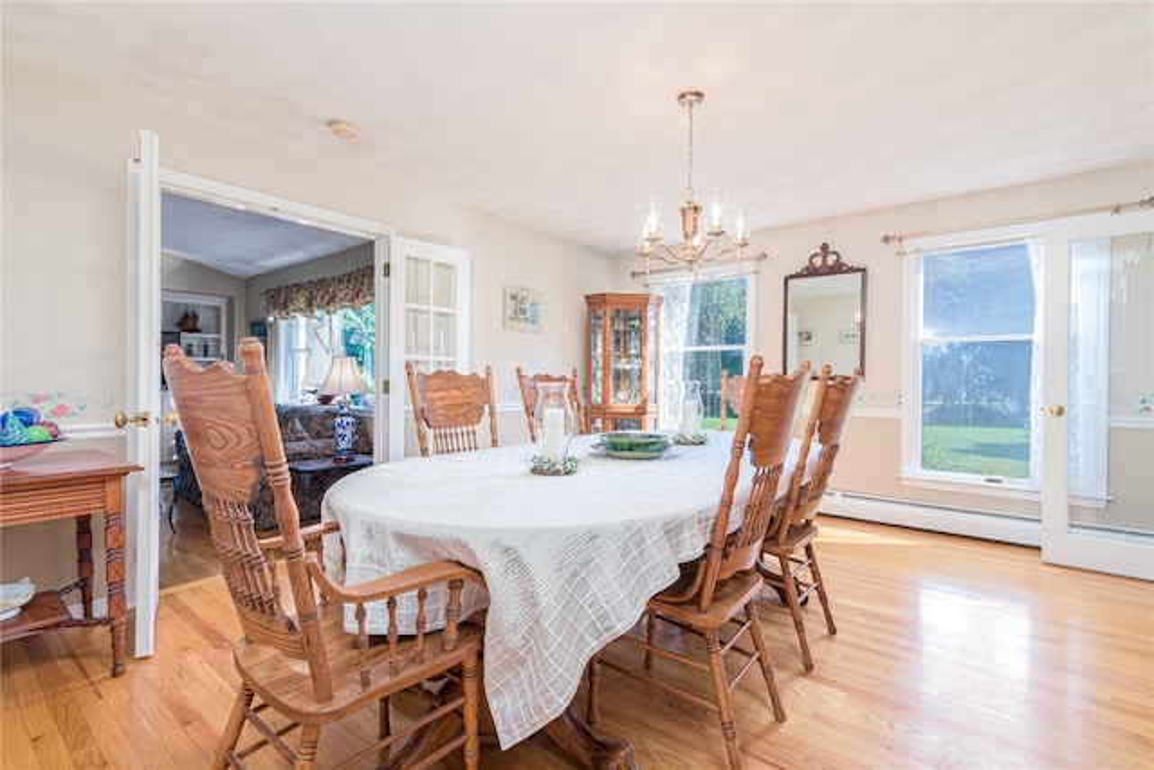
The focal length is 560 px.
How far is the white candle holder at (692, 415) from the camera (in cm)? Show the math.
Edge pixels: (690, 379), (690, 443)
Real span: about 31.0 cm
Span in pixels = 443 - 379 = 64 px
Depth = focal length * real span / span in pixels = 560 * 31.0 / 64 = 271.2 cm
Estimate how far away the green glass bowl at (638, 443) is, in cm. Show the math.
Edge pixels: (598, 441), (670, 441)
Real span: about 28.3 cm
Span in pixels = 670 - 598 = 72 px
Depth = focal length * real span / span in pixels = 560 * 28.3 / 72 = 220.1 cm
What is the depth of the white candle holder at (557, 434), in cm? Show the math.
Edge pixels: (555, 382), (554, 475)
Real span: about 31.6 cm
Span in pixels = sqrt((555 - 554)^2 + (475 - 382)^2) = 93 px
Depth = focal length * real span / span in pixels = 560 * 31.6 / 93 = 190.3 cm
